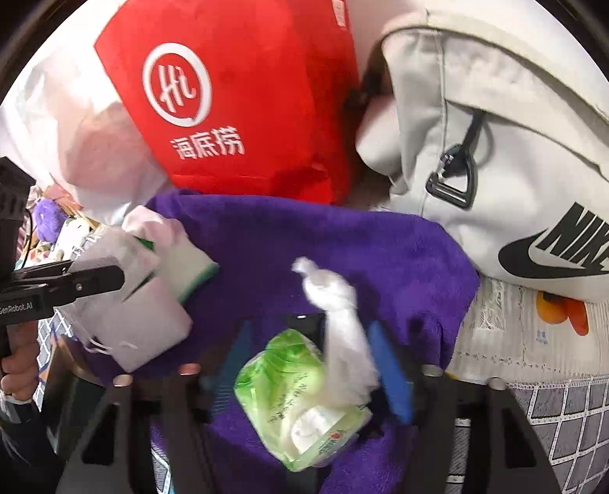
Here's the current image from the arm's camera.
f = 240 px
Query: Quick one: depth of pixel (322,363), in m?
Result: 0.121
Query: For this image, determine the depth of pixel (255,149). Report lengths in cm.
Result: 17.8
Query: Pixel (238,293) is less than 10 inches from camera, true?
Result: Yes
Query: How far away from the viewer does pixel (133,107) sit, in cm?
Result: 17.7
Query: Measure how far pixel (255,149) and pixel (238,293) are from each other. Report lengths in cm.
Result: 11.7
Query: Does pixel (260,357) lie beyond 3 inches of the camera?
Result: Yes
